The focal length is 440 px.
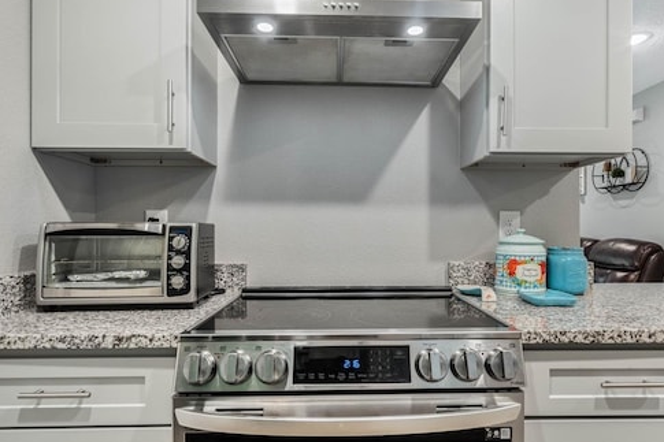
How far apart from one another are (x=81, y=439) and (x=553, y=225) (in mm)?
1743

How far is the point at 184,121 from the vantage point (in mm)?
1442

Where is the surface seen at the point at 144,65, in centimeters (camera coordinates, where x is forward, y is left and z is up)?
(144, 58, 49)

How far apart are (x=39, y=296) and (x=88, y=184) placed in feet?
1.86

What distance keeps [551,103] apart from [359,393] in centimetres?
111

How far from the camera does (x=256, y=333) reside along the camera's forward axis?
1.05 m

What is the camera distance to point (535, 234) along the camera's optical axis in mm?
1782

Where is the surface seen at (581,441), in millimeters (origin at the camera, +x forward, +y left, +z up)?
(1030, -609, -538)

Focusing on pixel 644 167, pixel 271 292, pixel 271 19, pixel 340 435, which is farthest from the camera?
pixel 644 167

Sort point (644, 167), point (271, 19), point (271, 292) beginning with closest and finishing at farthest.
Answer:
point (271, 19) → point (271, 292) → point (644, 167)

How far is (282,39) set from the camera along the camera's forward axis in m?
1.37

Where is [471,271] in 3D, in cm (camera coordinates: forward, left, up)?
(174, -56, -20)

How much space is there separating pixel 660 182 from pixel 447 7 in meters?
4.20

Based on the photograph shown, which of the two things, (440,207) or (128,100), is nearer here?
(128,100)

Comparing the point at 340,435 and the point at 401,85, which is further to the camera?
the point at 401,85

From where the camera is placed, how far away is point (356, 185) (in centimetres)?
180

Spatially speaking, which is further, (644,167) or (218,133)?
(644,167)

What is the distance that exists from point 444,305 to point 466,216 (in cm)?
49

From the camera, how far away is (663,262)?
11.2 feet

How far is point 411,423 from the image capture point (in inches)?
36.9

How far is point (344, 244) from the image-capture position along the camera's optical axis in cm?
179

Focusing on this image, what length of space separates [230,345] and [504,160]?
1.20 meters

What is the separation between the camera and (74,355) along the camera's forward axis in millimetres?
1083
